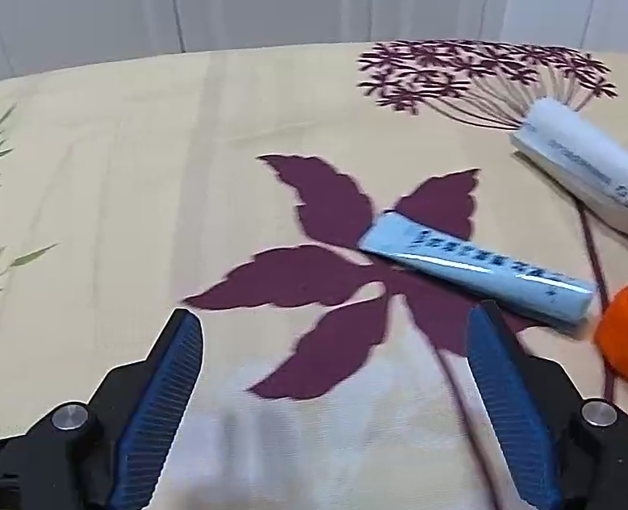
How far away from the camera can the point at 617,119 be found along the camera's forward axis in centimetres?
23.6

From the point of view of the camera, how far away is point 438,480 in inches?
5.17

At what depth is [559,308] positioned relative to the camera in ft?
0.496

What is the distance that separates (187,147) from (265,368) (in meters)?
0.125

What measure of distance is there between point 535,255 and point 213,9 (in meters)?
0.996

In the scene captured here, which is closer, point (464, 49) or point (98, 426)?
point (98, 426)

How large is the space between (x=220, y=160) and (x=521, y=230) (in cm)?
13.8

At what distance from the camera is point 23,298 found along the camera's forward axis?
176 mm

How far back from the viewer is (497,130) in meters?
0.233

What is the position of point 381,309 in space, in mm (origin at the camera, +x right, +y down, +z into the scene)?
(23, 19, 171)

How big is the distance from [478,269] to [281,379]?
0.076 metres

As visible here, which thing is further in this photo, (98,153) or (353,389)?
(98,153)

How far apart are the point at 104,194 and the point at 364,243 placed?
0.396ft

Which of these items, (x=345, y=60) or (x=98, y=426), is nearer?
(x=98, y=426)

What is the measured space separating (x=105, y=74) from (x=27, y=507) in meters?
0.291

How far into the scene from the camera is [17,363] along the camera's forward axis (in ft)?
0.515

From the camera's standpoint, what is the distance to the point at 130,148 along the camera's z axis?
235 millimetres

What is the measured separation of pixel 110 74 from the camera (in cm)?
28.6

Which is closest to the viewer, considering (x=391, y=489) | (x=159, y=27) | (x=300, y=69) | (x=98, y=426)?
(x=98, y=426)

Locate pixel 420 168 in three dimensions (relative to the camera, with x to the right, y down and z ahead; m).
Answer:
(0.048, -0.039, 0.217)

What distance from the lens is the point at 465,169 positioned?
8.52 inches

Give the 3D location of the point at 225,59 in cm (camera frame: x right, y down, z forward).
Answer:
(-5.6, -12.0, 28.7)

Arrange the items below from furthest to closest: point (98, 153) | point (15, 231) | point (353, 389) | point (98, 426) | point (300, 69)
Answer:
point (300, 69)
point (98, 153)
point (15, 231)
point (353, 389)
point (98, 426)
